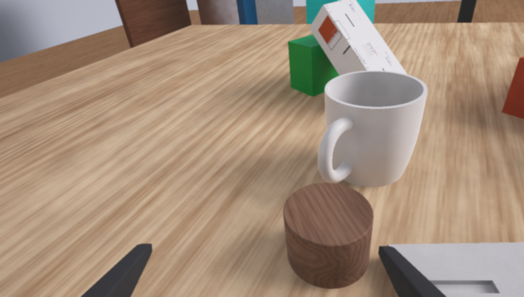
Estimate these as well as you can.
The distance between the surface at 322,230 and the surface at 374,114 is 9.1 cm.
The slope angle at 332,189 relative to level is 0 deg.
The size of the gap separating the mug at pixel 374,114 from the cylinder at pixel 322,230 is 1.5 cm.
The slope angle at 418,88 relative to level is 90 deg.
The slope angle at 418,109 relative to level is 89 deg.
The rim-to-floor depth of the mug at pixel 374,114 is 7.2 cm.
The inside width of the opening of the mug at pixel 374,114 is 7.0 cm.
